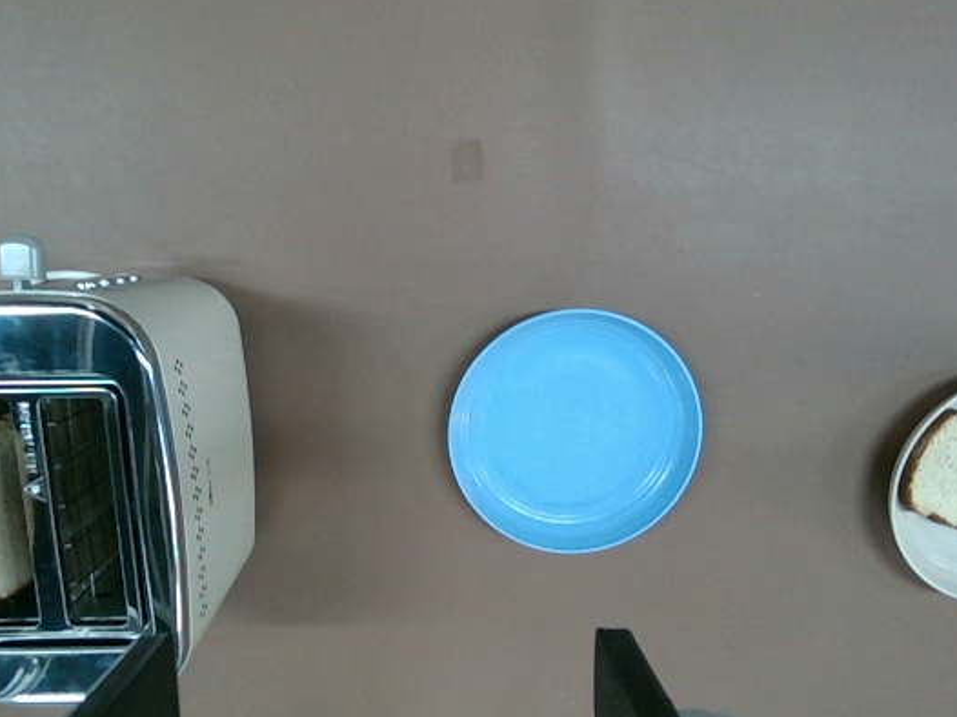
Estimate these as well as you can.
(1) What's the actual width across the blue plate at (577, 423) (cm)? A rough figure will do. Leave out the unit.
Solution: 20
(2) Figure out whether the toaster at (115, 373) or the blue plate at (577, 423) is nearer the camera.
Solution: toaster
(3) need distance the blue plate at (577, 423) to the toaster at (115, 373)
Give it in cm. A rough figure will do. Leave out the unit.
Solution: 35
